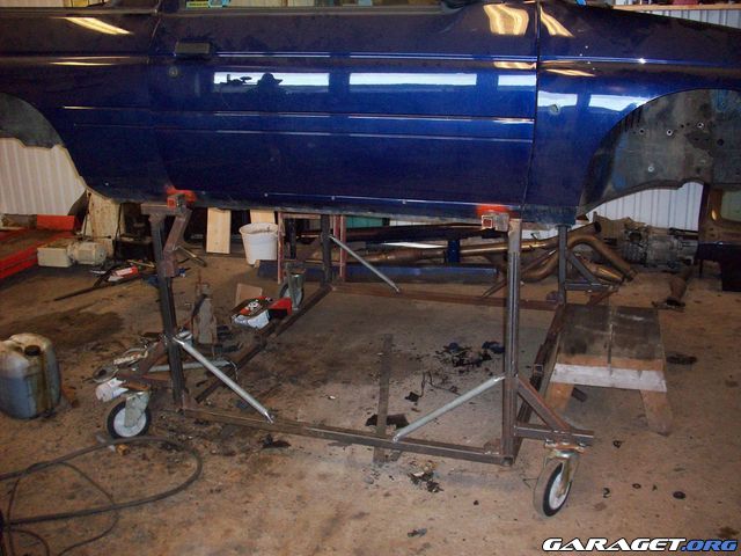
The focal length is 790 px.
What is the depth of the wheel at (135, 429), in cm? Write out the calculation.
Edges: (106, 419), (151, 419)
True size ≈ 16.3 cm
Size in the image = 151 − 106 = 45 px
Distance = focal length × true size ÷ size in the image = 790 × 16.3 ÷ 45 = 286.2 cm
